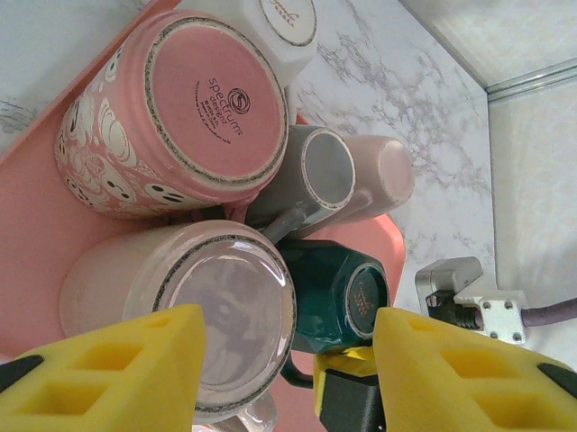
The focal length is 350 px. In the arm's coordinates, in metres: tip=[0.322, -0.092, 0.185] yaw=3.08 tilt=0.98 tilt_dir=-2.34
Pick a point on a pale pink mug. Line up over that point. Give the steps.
Pale pink mug: pixel (216, 306)
Where the gripper would land: (100, 292)
Offset right in the image: about 0.013 m
Offset up in the image: about 0.000 m
Image right, in the arm's axes = (cos(yaw), sin(yaw)) = (cos(3.08), sin(3.08)) = (-0.998, 0.062)
Image up, in the arm's axes = (-sin(yaw), cos(yaw)) = (-0.062, -0.998)
Move = offset right * image right + offset up * image up = 0.013 * (-0.998, 0.062) + 0.000 * (-0.062, -0.998) = (-0.013, 0.001) m
Target = tip + move = (0.322, -0.092) + (-0.013, 0.001) = (0.309, -0.091) m
Length of the move = sqrt((-0.013)^2 + 0.001^2) = 0.013 m
Already lined up (within 0.02 m)? 0.013 < 0.02, so yes
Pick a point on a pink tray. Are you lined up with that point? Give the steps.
Pink tray: pixel (32, 225)
Where the gripper would land: (100, 292)
Offset right in the image: about -0.039 m
Offset up in the image: about 0.038 m
Image right, in the arm's axes = (cos(yaw), sin(yaw)) = (cos(3.08), sin(3.08)) = (-0.998, 0.062)
Image up, in the arm's axes = (-sin(yaw), cos(yaw)) = (-0.062, -0.998)
Move = offset right * image right + offset up * image up = -0.039 * (-0.998, 0.062) + 0.038 * (-0.062, -0.998) = (0.037, -0.040) m
Target = tip + move = (0.322, -0.092) + (0.037, -0.040) = (0.359, -0.132) m
Length of the move = sqrt(0.037^2 + (-0.040)^2) = 0.054 m
Lined up (within 0.02 m)? 0.054 >= 0.02, so no
